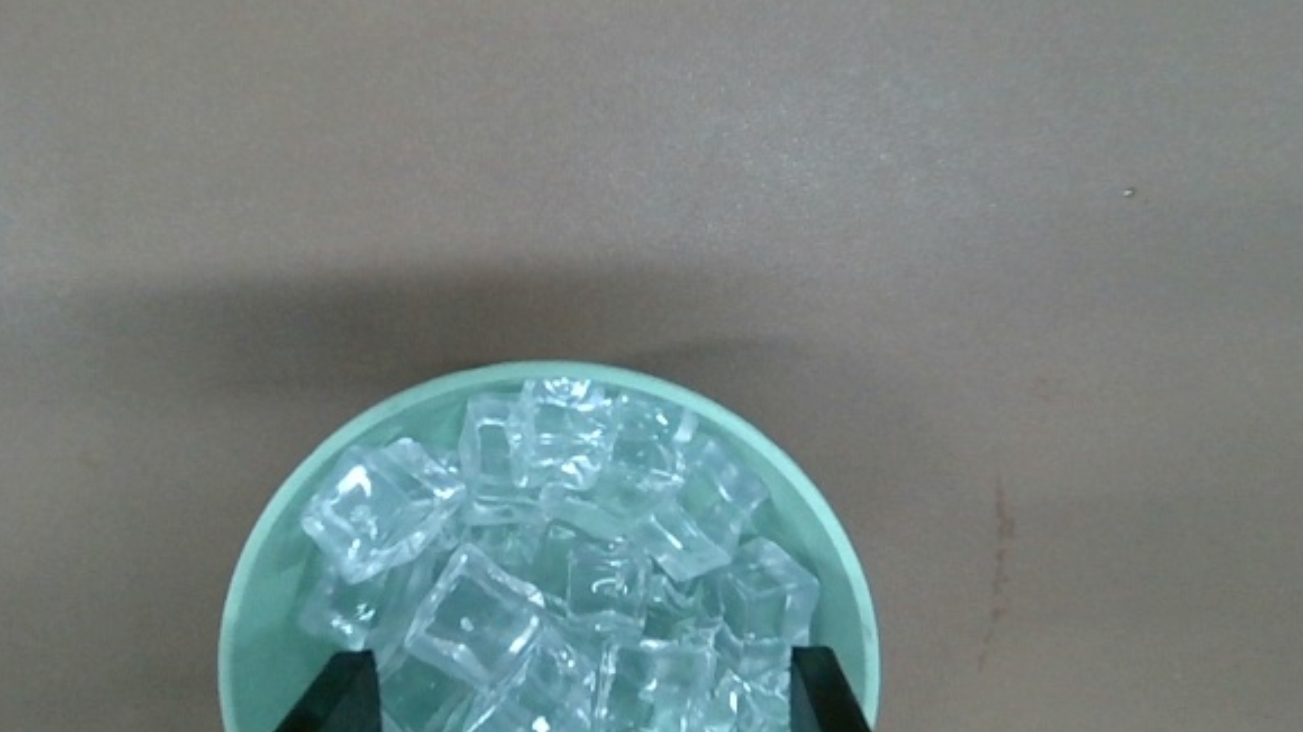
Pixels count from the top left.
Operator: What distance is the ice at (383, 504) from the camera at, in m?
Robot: 0.186
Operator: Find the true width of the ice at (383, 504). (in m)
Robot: 0.030
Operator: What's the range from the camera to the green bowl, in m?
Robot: 0.184
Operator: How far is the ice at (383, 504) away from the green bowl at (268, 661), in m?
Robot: 0.041
